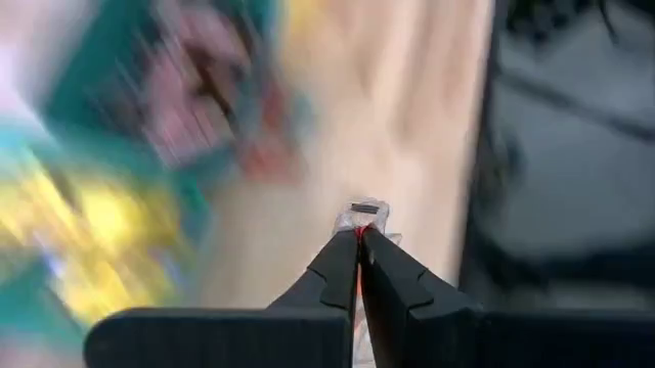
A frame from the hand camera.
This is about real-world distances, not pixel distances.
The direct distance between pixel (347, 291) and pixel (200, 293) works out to 264mm.
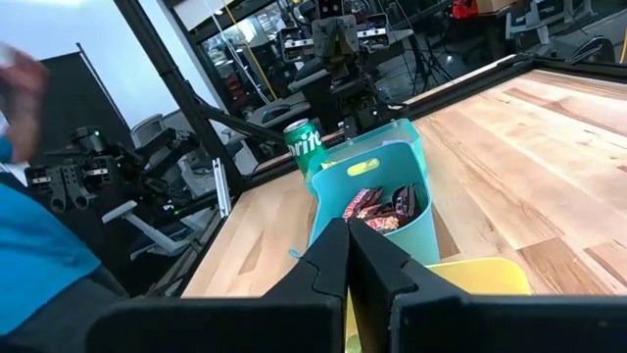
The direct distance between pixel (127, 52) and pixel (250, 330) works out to 3095mm.
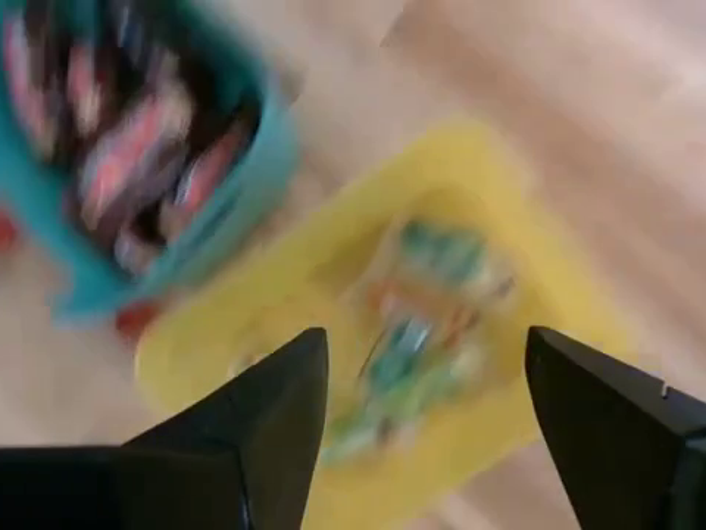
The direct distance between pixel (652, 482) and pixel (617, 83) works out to 233mm.
